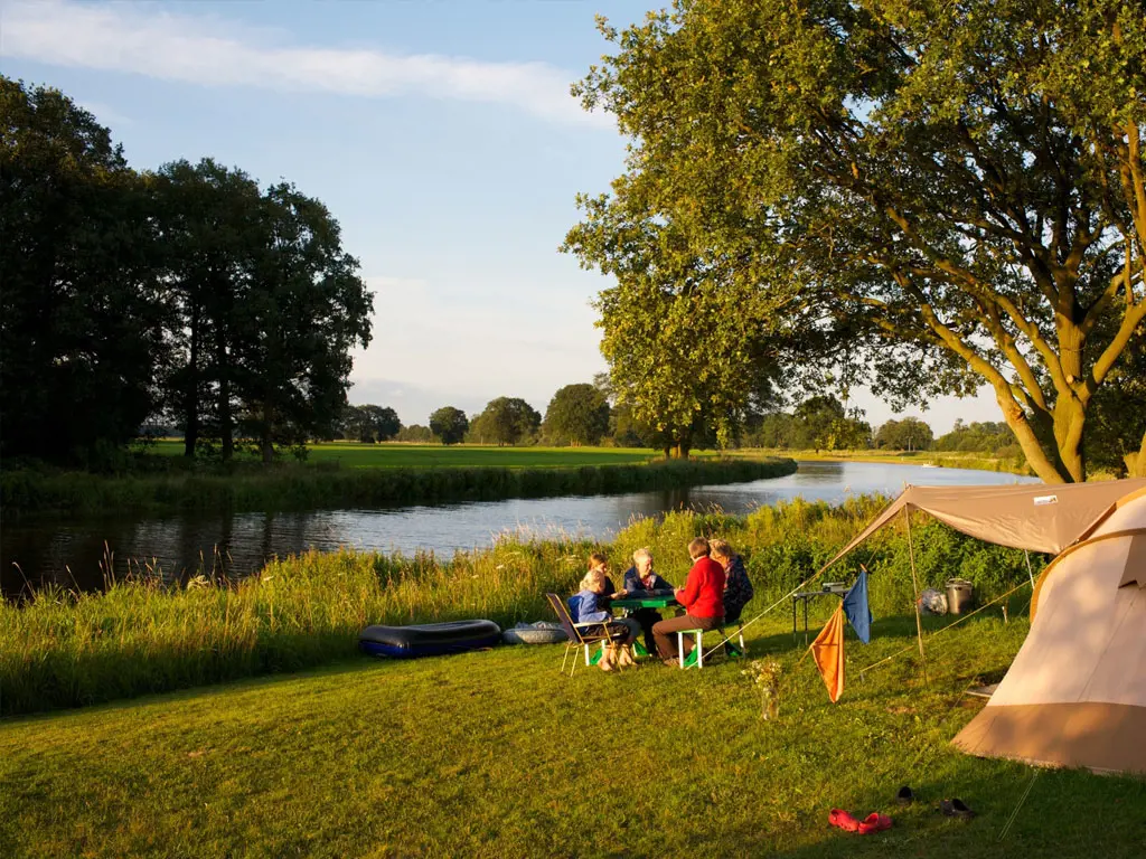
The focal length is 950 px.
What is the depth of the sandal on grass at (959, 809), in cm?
578.1
